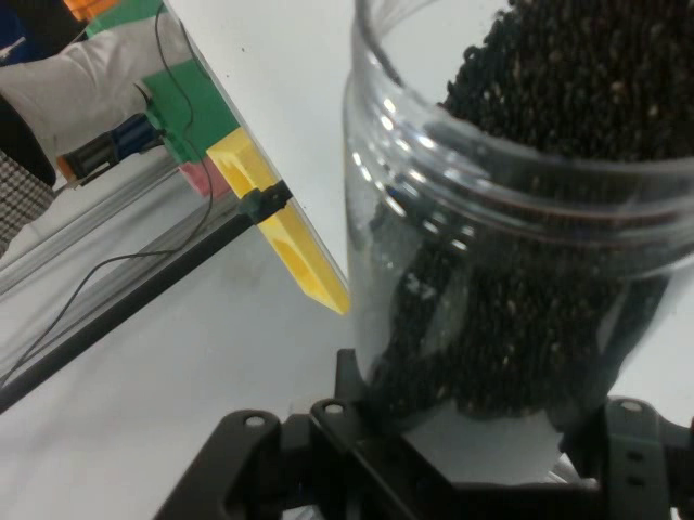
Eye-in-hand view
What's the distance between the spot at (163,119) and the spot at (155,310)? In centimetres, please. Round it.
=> 66 centimetres
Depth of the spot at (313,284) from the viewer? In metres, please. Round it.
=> 1.02 metres
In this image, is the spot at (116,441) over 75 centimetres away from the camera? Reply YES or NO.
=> YES
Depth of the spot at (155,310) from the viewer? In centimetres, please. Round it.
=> 180 centimetres
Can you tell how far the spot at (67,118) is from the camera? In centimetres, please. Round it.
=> 170 centimetres
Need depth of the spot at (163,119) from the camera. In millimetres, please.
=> 2097 millimetres
